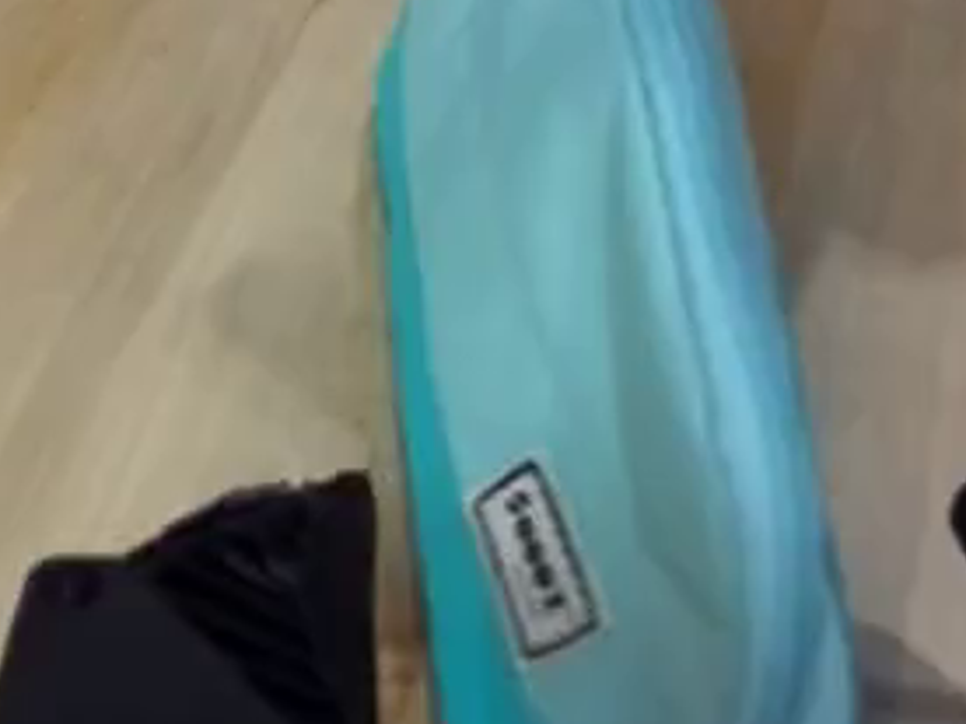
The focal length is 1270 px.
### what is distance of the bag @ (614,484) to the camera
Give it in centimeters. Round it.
About 20 centimeters

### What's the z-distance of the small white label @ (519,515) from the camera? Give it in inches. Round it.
About 9 inches

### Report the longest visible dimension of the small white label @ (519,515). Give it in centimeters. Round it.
About 3 centimeters

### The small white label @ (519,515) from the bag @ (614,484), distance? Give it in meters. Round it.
About 0.02 meters

